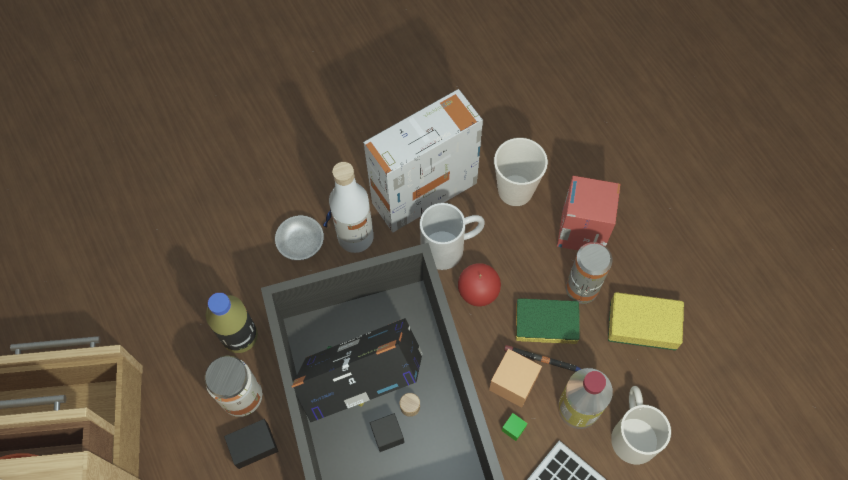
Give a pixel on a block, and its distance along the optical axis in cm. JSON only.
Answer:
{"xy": [387, 432], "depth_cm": 135.4}

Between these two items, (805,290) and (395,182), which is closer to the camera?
(395,182)

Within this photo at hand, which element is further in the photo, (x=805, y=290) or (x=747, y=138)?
(x=747, y=138)

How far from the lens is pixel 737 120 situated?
1.61 meters

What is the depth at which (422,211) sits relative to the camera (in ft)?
5.02

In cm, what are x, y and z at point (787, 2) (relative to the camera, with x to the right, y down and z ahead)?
(67.8, -44.3, 171.1)

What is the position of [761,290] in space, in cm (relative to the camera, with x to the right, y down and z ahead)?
(54.6, 8.2, 148.3)

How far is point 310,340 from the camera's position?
1.45m

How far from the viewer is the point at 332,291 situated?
1.42 m

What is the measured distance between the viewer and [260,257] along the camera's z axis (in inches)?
59.65

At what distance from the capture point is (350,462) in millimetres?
1377

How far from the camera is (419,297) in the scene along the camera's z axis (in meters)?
1.48

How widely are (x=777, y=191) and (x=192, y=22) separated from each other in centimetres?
108.9

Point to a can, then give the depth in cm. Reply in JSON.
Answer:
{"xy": [588, 272], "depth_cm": 135.8}

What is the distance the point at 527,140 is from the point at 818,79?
0.58 metres

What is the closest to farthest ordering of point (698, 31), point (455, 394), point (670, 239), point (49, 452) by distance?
point (49, 452)
point (455, 394)
point (670, 239)
point (698, 31)

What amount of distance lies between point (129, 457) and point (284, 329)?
11.47 inches

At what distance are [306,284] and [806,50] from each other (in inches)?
39.69

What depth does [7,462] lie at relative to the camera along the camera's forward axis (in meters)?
1.14
